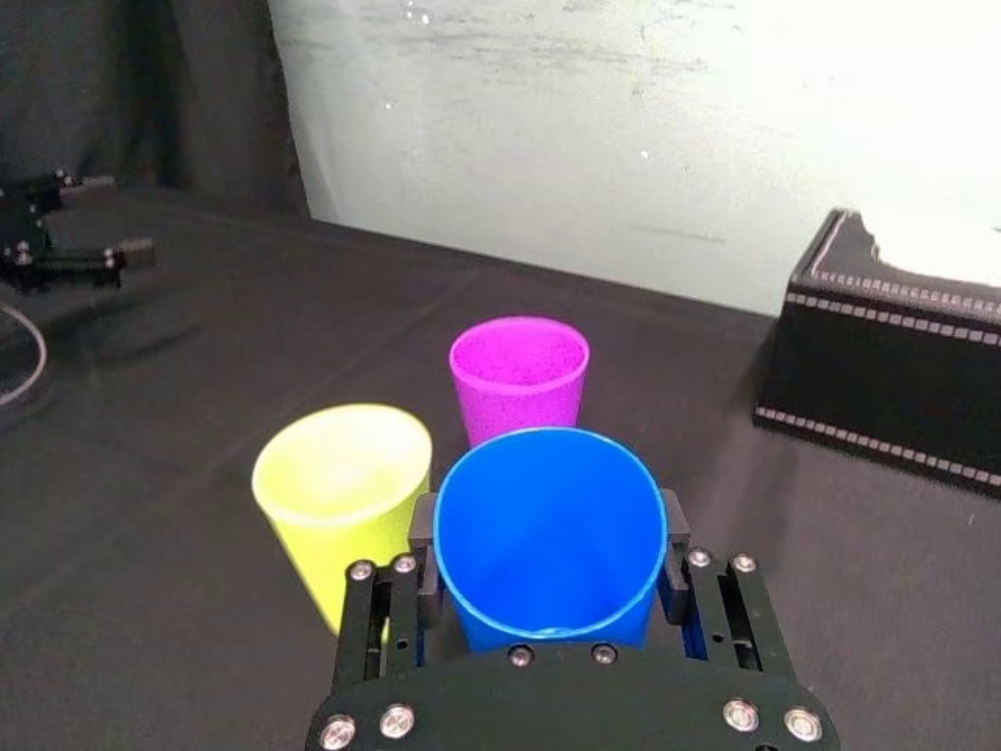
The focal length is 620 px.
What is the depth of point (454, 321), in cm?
48.3
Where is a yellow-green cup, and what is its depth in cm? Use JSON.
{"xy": [341, 487], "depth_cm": 25.3}
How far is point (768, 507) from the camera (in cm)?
31.0
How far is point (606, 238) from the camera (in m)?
0.813
